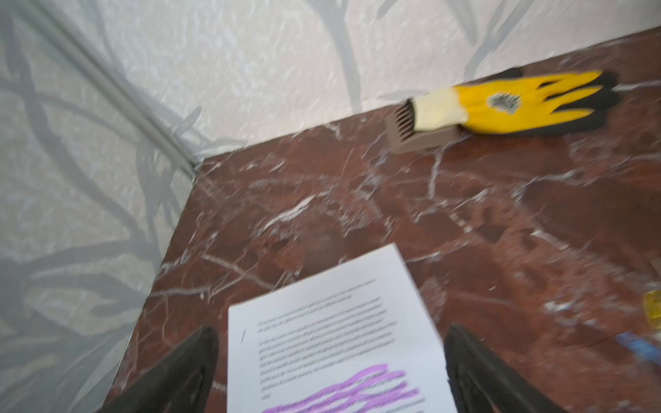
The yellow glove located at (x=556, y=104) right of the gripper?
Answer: Yep
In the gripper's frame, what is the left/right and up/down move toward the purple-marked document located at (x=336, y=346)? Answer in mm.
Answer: Move the gripper 7 mm right and 136 mm down.
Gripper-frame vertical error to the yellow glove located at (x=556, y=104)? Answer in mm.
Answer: The up/down offset of the yellow glove located at (x=556, y=104) from the tool axis, in the gripper's own frame, is 63 mm up.
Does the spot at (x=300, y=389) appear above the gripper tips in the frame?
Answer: Nope.
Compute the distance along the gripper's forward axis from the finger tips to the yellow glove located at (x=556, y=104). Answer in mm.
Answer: Approx. 252 mm.
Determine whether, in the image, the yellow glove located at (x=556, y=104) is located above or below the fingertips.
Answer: In the image, the yellow glove located at (x=556, y=104) is above the fingertips.
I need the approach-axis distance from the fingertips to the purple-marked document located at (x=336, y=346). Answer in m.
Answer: About 0.086 m along the axis.
